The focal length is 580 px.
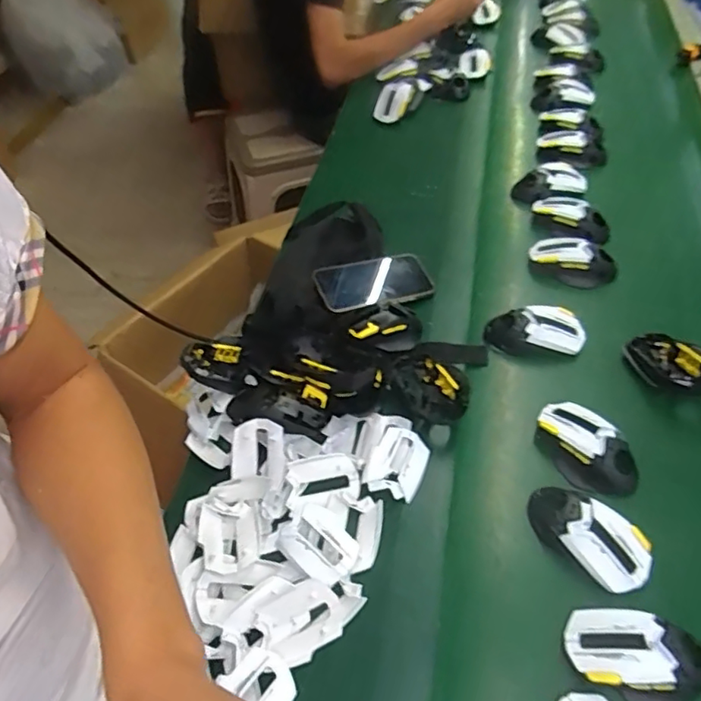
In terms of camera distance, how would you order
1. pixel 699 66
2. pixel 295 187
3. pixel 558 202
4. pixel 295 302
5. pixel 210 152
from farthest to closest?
pixel 210 152 > pixel 295 187 > pixel 699 66 > pixel 558 202 > pixel 295 302

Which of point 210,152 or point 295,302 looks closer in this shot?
point 295,302

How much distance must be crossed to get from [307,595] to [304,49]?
133.9 cm

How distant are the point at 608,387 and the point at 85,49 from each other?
247.9 centimetres

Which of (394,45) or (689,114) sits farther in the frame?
(394,45)

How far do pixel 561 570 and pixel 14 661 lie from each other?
455mm

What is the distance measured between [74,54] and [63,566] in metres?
2.518

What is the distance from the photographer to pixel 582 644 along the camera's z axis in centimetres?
49.8

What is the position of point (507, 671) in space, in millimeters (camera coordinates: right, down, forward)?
(137, 279, 500)

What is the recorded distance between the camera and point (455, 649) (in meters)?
0.515

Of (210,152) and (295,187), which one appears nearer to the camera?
(295,187)

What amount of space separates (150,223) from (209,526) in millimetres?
1769

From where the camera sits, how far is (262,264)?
3.641 ft

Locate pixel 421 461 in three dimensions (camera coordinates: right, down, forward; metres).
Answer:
(0.077, 0.121, 0.627)

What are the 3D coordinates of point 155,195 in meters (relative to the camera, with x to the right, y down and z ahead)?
(-0.734, -0.583, 2.162)

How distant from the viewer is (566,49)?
1.172 m

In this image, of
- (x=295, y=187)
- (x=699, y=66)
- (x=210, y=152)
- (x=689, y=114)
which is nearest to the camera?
(x=689, y=114)

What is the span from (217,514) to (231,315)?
0.652 m

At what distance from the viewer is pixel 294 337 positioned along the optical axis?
0.711 meters

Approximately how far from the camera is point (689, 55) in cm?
114.7

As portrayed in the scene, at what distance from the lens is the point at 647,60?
3.869ft

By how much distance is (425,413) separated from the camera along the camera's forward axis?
653 millimetres

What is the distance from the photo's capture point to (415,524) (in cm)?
59.6
